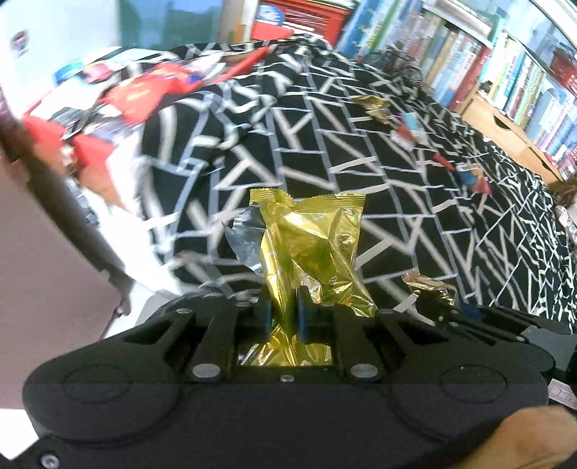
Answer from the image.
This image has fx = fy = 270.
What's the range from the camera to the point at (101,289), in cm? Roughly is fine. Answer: 60 centimeters.
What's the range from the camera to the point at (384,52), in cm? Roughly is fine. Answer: 54 centimeters.
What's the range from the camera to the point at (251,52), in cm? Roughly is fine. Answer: 41 centimeters.
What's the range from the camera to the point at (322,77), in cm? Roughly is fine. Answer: 49 centimeters.
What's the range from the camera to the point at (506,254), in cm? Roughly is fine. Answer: 35 centimeters.
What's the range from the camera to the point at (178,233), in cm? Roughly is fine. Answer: 25 centimeters.
